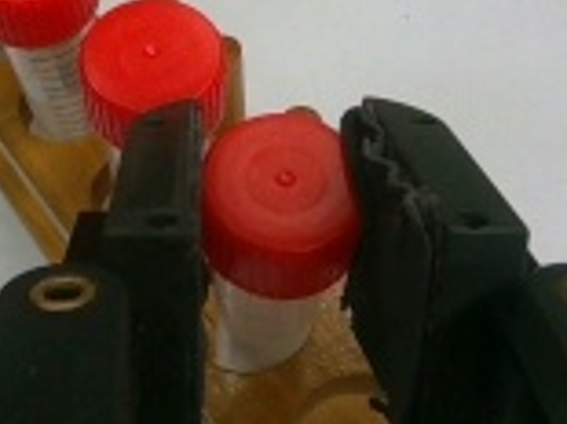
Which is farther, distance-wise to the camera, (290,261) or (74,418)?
(290,261)

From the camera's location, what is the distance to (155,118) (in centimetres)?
9.1

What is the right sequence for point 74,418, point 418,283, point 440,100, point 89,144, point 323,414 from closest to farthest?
point 74,418
point 418,283
point 323,414
point 89,144
point 440,100

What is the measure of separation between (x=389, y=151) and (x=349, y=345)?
47mm

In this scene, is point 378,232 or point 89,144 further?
point 89,144

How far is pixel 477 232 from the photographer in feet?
0.241

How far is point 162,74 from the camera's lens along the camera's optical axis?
0.304 ft

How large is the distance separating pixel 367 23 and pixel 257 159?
21.6 cm

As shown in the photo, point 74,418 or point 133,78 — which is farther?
point 133,78

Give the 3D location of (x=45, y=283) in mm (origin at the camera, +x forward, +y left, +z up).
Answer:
(70, 21, -6)

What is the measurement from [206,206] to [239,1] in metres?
0.227

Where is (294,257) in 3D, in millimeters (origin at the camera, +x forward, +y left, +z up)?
(84, -1, -5)

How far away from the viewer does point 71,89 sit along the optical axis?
132 millimetres

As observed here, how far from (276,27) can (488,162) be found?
9.1 centimetres

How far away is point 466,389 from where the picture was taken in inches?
3.19

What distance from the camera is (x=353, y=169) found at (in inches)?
3.54

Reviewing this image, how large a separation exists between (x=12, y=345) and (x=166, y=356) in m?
0.017

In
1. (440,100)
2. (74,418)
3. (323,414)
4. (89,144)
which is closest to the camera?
(74,418)

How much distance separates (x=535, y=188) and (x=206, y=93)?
7.14 inches

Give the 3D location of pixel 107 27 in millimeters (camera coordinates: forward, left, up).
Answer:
(95, 22, 23)

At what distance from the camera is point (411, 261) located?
78 mm

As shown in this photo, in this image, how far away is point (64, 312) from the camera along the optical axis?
6.7 cm

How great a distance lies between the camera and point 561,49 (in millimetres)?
283
